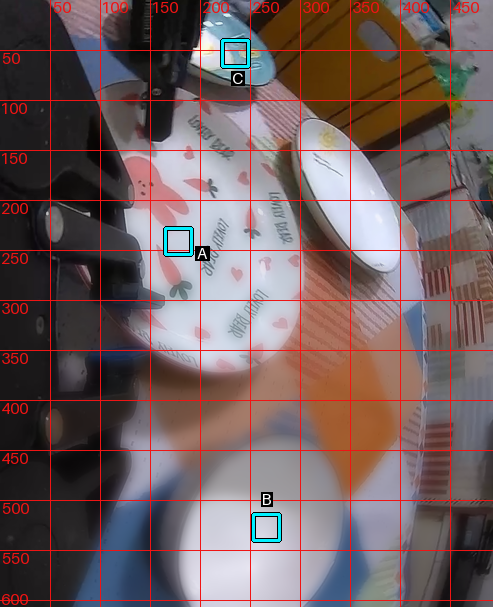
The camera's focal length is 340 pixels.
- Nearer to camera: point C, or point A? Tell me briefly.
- Point A is closest.
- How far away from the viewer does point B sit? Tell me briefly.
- 19.0 cm from the camera.
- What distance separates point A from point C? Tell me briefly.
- It comes to 32.3 cm.
